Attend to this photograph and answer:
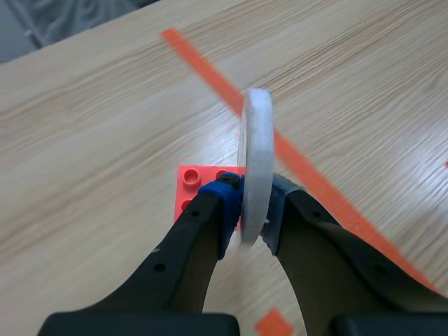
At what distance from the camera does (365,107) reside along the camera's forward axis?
0.945 ft

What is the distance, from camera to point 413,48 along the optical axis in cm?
33.1

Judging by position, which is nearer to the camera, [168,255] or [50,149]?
[168,255]

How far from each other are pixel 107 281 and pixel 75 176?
10.5cm

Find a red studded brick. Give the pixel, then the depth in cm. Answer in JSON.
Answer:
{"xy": [192, 183], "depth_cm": 14.5}

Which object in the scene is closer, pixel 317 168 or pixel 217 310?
pixel 217 310

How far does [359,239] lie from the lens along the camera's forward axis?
3.04 inches

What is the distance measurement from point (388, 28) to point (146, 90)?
317 mm

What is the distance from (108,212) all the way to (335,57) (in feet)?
0.988

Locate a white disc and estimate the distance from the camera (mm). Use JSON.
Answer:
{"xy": [257, 157], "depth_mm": 90}

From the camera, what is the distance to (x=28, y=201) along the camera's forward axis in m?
0.243

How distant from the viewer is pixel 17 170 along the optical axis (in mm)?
258

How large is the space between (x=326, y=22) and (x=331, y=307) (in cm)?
38.1

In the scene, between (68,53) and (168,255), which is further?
(68,53)

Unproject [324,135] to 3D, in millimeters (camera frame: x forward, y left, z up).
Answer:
(271, -97, 37)

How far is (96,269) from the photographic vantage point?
0.214 metres

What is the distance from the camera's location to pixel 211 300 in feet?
0.663

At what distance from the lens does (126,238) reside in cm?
22.5

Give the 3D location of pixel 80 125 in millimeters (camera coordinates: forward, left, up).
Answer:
(283, 151, 50)
